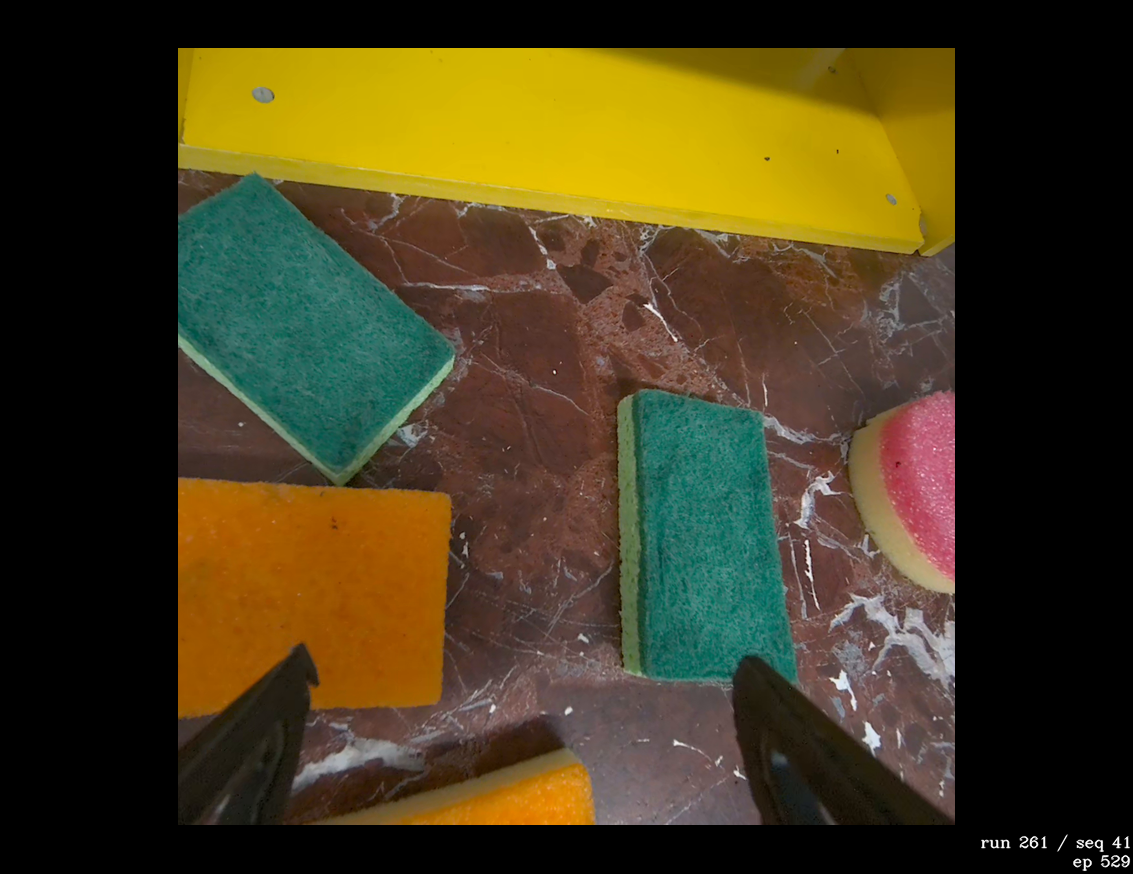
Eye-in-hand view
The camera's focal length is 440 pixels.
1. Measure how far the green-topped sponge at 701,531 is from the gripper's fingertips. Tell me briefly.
5.0 in, roughly.
